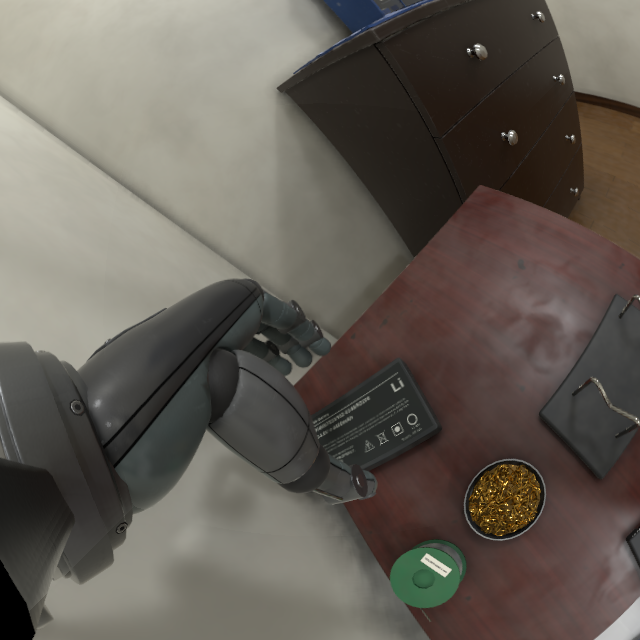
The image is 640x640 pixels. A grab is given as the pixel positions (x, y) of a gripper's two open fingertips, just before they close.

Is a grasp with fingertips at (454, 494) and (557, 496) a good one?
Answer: Yes

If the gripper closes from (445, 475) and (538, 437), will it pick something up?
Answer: No

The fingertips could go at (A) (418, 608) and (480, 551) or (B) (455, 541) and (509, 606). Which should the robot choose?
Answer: A

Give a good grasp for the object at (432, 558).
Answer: [[397, 544], [467, 593]]

